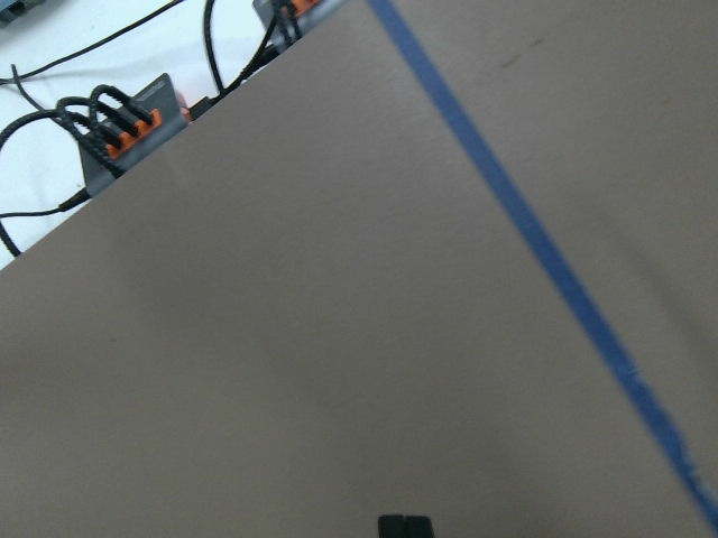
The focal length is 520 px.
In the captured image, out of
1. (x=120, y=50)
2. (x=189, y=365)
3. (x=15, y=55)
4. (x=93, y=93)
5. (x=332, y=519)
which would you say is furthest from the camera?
(x=15, y=55)

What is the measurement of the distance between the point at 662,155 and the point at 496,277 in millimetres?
89

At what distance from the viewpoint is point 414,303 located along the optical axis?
0.248 m

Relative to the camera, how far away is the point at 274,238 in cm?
26.9

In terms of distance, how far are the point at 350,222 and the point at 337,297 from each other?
3.8 cm

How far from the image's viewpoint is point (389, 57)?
0.263 meters

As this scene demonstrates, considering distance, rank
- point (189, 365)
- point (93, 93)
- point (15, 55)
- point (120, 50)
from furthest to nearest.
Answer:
point (15, 55)
point (120, 50)
point (93, 93)
point (189, 365)

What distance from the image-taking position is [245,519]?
25.8cm

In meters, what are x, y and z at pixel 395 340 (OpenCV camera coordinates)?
(0.017, 0.035, 0.249)

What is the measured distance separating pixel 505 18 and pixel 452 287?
13.3cm

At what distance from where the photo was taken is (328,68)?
27.1cm

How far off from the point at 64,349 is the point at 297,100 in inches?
7.54

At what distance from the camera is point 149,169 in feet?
0.956

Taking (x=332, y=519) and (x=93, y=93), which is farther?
(x=93, y=93)

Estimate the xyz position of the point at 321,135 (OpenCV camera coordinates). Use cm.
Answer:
(-2.0, -6.9, 26.8)

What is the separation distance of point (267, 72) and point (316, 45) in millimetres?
30

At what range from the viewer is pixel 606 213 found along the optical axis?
9.10 inches

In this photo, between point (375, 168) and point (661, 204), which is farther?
point (375, 168)

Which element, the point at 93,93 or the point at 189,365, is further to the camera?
the point at 93,93

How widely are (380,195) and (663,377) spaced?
0.149 meters

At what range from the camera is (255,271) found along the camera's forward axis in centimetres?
27.0

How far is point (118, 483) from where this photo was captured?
0.910 feet

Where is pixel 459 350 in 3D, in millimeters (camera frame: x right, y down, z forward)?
(46, 39, 241)
